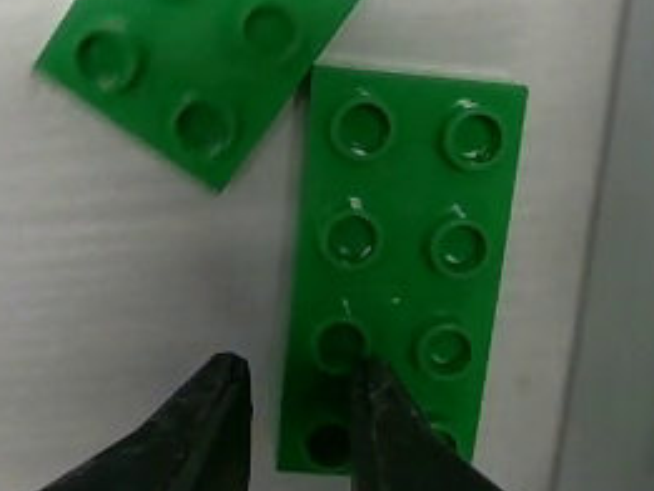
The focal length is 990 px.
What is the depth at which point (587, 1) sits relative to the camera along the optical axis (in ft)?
0.485

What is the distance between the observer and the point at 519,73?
0.150m

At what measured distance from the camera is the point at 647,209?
0.445ft

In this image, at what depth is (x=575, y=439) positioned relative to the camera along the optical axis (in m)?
0.157

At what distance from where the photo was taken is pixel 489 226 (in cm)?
14.4

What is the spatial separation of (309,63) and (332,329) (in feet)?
0.128

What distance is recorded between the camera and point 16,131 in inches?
5.79

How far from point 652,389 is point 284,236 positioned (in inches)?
2.33

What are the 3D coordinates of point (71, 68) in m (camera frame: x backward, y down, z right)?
(-0.137, -0.024, -0.035)

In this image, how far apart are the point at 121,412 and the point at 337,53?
0.067 meters

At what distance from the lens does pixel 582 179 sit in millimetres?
155

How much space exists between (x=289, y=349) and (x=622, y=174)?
5.6 cm

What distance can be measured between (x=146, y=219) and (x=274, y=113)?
27 millimetres

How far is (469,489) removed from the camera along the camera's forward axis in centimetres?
9.2

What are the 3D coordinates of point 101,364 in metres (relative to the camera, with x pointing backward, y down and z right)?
(-0.157, 0.019, -0.036)

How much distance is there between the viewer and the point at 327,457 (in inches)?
6.11

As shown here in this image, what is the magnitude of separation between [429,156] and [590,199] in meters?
0.031

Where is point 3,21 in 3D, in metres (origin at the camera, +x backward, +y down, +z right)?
(-0.143, -0.032, -0.047)
